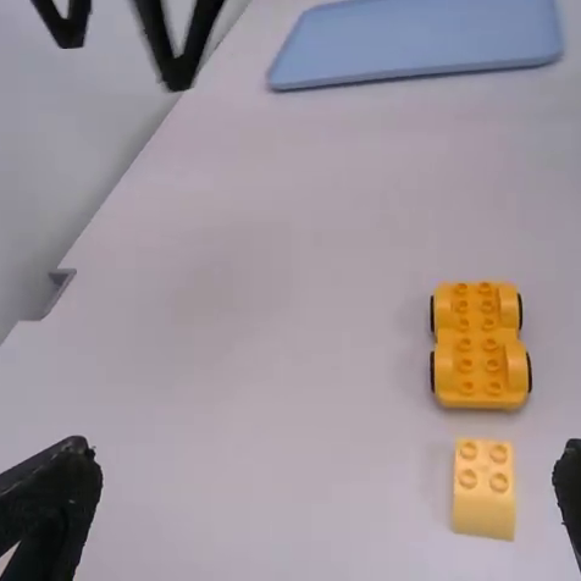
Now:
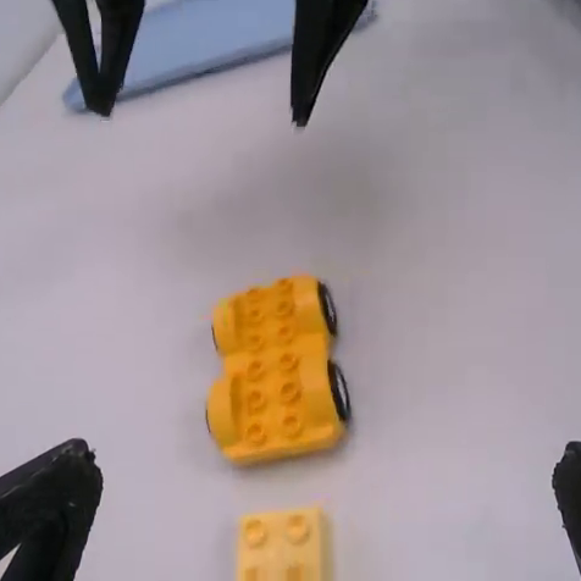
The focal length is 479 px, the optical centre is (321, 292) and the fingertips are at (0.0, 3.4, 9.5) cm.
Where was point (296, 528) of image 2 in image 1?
[499, 452]
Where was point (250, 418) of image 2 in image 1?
[462, 376]
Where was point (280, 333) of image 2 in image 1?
[485, 322]
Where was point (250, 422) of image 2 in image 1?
[464, 379]
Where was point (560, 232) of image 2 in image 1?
out of view
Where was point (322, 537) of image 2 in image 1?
[513, 462]
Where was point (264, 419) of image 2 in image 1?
[472, 379]
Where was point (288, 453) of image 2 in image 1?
[486, 406]
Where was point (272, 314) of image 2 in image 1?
[478, 307]
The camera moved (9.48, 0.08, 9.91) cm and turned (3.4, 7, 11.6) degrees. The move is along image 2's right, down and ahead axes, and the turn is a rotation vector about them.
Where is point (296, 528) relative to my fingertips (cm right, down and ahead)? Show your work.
Match in image 1: (499, 452)
Lens distortion: small
Corrected for the turn = (499, 452) rotated by (-3.4, -7, -11.6) degrees = (468, 444)
Shift in x = 468 - 296 = 172 px
Pixels from centre = 468 - 321 = 147 px
Depth = (focal length · move right - pixels from centre · move ahead) / shift = (479 · 9.48 - 147 · 9.91) / 172 = (4540.92 - 1456.77) / 172 = 3084.15 / 172 = 17.9 cm
Right of the camera = (x - centre x) · depth / focal length = (296 - 321) · 17.9 / 479 = -0.9 cm
Down from the camera = (y - centre y) · depth / focal length = (528 - 292) · 17.9 / 479 = 8.8 cm
From the fingertips = (right, down, depth) - fingertips = (-0.9, 8.8, 17.9) - (0.0, 3.4, 9.5) = (-0.9, 5.4, 8.4) cm
Between the fingers? no
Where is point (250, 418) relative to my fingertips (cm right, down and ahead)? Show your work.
Match in image 1: (462, 376)
Lens distortion: small
Corrected for the turn = (462, 376) rotated by (-3.4, -7, -11.6) degrees = (418, 379)
Shift in x = 418 - 250 = 168 px
Pixels from centre = 418 - 321 = 97 px
Depth = (focal length · move right - pixels from centre · move ahead) / shift = (479 · 9.48 - 97 · 9.91) / 168 = (4540.92 - 961.27) / 168 = 3579.65 / 168 = 21.3 cm
Right of the camera = (x - centre x) · depth / focal length = (250 - 321) · 21.3 / 479 = -3.2 cm
Down from the camera = (y - centre y) · depth / focal length = (418 - 292) · 21.3 / 479 = 5.6 cm
From the fingertips = (right, down, depth) - fingertips = (-3.2, 5.6, 21.3) - (0.0, 3.4, 9.5) = (-3.2, 2.2, 11.8) cm
Between the fingers? no
